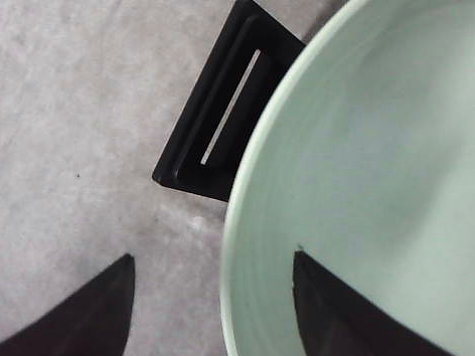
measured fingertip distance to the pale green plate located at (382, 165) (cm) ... 7.1
